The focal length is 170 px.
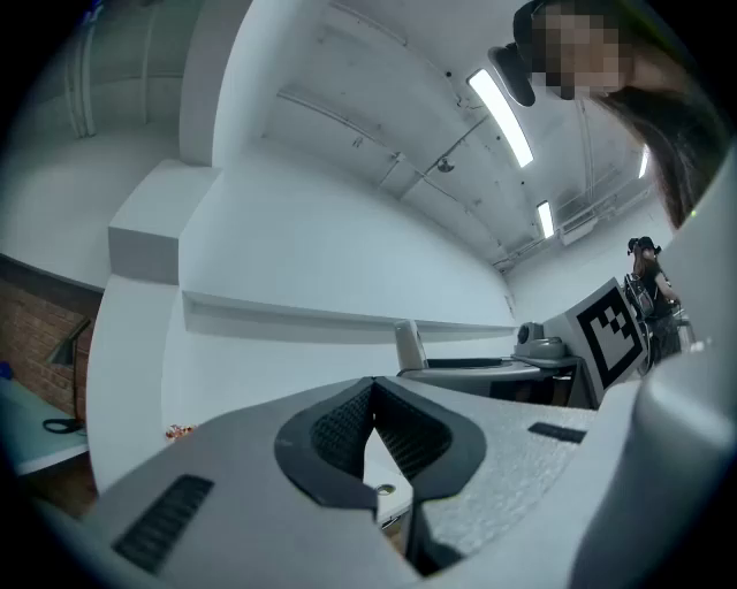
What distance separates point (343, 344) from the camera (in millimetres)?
1069

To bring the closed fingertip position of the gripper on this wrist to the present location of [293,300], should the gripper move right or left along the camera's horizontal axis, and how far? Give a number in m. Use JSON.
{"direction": "left", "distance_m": 0.398}

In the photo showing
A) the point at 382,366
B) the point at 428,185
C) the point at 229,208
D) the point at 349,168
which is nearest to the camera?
the point at 229,208

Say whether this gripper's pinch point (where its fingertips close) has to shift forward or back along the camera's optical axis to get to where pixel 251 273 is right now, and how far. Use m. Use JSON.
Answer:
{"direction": "forward", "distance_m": 0.654}

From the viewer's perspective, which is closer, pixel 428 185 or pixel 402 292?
pixel 402 292

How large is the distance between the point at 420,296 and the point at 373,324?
51.7 centimetres

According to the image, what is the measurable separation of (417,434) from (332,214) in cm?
142.3

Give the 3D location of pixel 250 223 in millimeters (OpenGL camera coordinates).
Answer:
(-690, 404, -851)

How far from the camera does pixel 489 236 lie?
2919mm

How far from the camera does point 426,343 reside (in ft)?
4.93

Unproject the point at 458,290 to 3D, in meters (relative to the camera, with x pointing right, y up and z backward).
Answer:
(1.088, 0.038, -2.001)

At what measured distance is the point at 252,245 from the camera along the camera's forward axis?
2.679 ft

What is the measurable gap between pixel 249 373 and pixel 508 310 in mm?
4481

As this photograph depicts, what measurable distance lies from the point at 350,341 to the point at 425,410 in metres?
1.08

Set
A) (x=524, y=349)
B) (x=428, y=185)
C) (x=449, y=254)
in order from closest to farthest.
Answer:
(x=524, y=349)
(x=428, y=185)
(x=449, y=254)

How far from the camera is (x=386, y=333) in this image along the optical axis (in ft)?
4.26

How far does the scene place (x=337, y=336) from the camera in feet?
3.51

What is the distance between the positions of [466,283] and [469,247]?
1.31 metres

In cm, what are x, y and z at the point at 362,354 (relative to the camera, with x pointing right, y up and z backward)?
(-5.3, -40.6, -111.0)

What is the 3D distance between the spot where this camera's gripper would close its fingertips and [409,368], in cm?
3.5

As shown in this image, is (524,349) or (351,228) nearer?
(524,349)

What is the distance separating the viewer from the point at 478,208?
2442 millimetres

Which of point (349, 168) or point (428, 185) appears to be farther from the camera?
point (428, 185)

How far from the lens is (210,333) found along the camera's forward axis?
67.2 cm

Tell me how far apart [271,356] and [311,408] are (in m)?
0.93

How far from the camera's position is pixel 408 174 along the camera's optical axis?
182.2cm

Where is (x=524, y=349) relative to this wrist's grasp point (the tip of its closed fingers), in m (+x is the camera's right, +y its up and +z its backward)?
(0.133, 0.002, -0.015)
